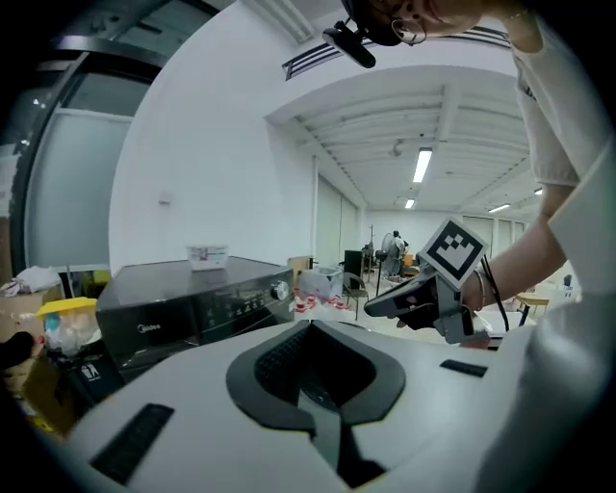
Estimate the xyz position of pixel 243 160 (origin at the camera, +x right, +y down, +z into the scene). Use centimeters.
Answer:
(-61.8, -86.5, 122.2)

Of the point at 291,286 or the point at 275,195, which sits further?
the point at 275,195

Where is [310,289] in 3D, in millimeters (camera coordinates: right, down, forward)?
(46, 569, 1956)

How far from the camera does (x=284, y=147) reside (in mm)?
1659

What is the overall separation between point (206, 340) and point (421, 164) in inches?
117.79

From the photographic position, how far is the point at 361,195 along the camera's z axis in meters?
4.691

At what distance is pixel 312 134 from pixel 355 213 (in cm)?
383.7

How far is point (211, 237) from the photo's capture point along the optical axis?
1.065 m

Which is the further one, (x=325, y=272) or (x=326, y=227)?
(x=326, y=227)

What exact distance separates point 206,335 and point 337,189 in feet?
12.907

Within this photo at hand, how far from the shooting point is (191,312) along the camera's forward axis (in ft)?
0.822

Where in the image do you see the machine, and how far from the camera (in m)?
(192, 302), 0.254 m

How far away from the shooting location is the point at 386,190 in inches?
153.55

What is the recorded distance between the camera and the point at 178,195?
0.806 metres

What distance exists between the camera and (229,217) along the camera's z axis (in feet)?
3.898

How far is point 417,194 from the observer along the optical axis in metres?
3.572

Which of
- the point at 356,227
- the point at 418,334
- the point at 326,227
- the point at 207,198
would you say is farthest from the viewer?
the point at 356,227

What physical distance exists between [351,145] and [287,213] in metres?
1.702
